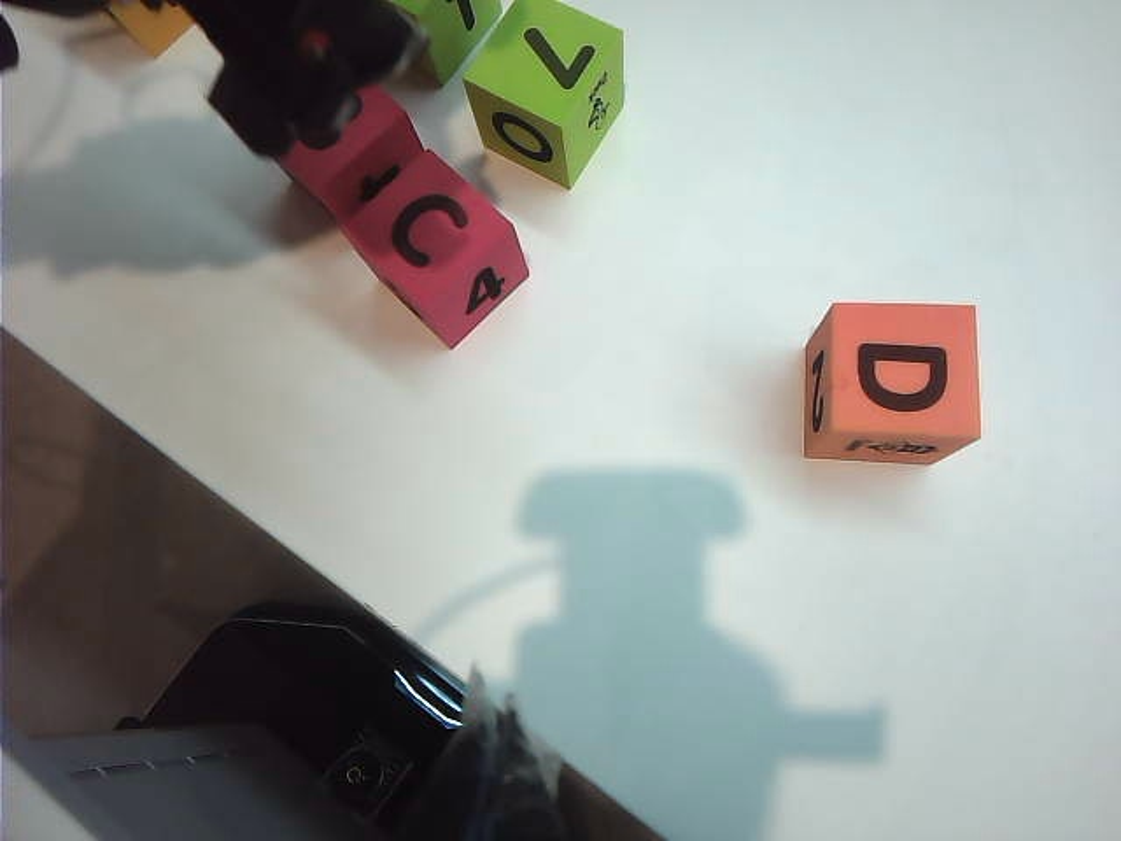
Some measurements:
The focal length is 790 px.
Query: Which of the lime-green cube seen at (x=543, y=83) or the yellow-orange block seen at (x=894, y=386) would a wiper moving downward from the image's top border reach sooner?
Result: The lime-green cube
Query: If a gradient fades the image to black at its top edge, which of the magenta block seen at (x=438, y=244) or the lime-green cube seen at (x=543, y=83) would be dimmed more?
Result: The lime-green cube
Query: The gripper is over the yellow-orange block seen at (x=894, y=386) and must go to the lime-green cube seen at (x=543, y=83). Which way across the image should it move, left or right?
Result: Left
Query: With pixel rows counted downward from the top edge, which has the smaller row number, the magenta block seen at (x=438, y=244) or the yellow-orange block seen at (x=894, y=386)?
Result: The magenta block
